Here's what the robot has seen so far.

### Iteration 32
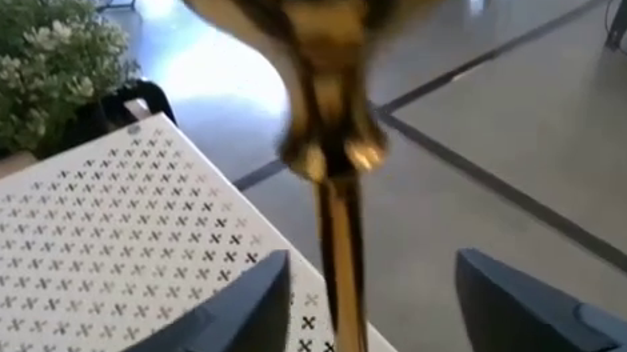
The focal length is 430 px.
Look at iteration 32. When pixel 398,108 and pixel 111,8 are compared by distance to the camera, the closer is pixel 398,108.
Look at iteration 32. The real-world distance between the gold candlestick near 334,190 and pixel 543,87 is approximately 230 centimeters.

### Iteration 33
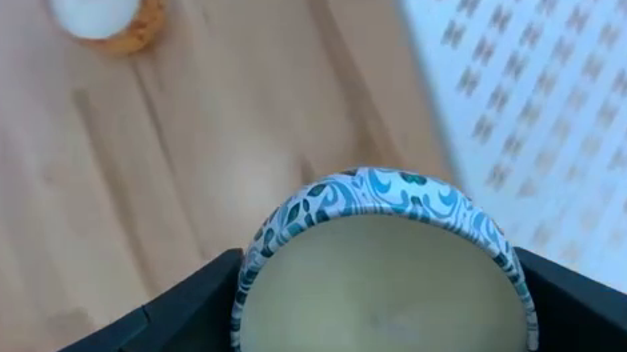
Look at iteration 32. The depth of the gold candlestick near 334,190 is 6 centimeters.
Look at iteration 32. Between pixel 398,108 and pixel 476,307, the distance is 194 centimeters.
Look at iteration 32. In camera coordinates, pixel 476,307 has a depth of 9 centimeters.
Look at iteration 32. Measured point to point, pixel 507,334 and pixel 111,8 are 334 centimeters apart.
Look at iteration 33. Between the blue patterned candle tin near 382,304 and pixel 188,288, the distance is 4 centimeters.
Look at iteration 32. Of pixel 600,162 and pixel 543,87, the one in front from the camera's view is pixel 600,162.
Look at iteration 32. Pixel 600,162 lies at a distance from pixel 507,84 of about 62 centimeters.
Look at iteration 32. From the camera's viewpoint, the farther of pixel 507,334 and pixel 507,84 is pixel 507,84.
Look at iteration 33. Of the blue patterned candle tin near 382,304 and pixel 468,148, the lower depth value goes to the blue patterned candle tin near 382,304.
